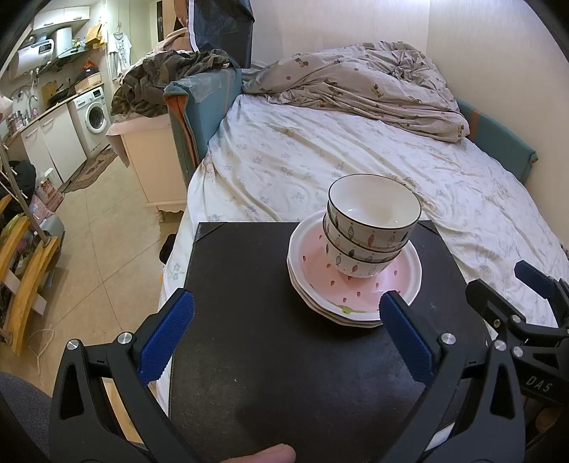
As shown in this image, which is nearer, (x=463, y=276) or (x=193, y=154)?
(x=463, y=276)

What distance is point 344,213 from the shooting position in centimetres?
22.1

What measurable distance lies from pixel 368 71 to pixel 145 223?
56.34 inches

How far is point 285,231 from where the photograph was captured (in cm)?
38.1

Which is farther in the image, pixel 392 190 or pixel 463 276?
pixel 463 276

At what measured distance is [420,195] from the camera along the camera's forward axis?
1.546ft

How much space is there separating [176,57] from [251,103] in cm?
51.0

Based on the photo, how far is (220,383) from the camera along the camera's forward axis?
0.205m

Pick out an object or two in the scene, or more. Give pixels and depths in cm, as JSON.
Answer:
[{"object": "bed", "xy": [355, 157], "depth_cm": 57.9}, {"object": "black board", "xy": [266, 321], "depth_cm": 26.8}]

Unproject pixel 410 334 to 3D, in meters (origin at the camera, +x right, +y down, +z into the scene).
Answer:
(0.050, 0.042, 0.071)

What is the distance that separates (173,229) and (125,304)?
0.442 metres

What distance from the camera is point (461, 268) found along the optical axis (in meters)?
0.328

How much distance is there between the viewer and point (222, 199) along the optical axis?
0.429m

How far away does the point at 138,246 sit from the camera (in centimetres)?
90.7

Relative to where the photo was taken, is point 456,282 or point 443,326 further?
point 456,282

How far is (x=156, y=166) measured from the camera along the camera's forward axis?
0.767m

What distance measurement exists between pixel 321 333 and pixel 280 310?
0.063m

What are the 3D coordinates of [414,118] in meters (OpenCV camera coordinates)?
(0.623, -0.536, 0.833)
